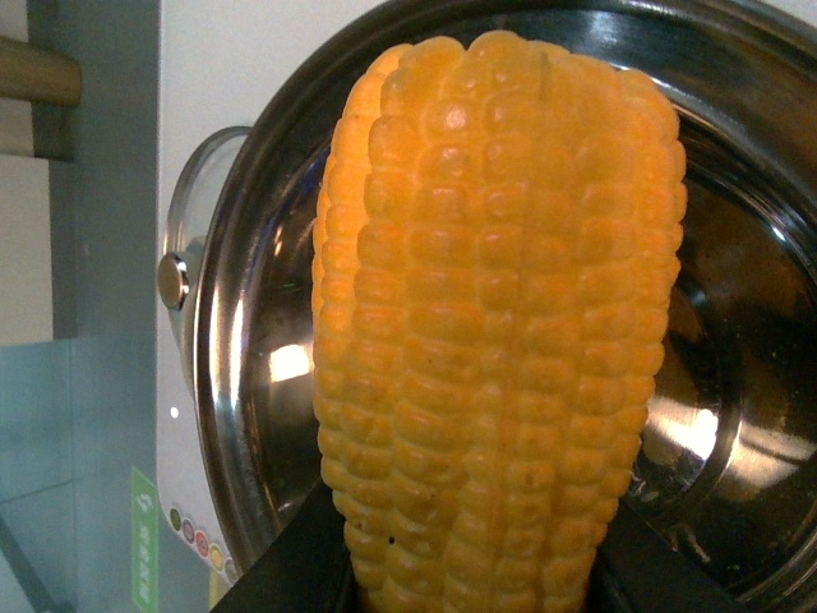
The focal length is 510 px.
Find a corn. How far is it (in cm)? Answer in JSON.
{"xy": [503, 201], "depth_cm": 5.9}
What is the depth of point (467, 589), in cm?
6.2
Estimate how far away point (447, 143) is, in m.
0.060
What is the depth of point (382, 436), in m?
0.064
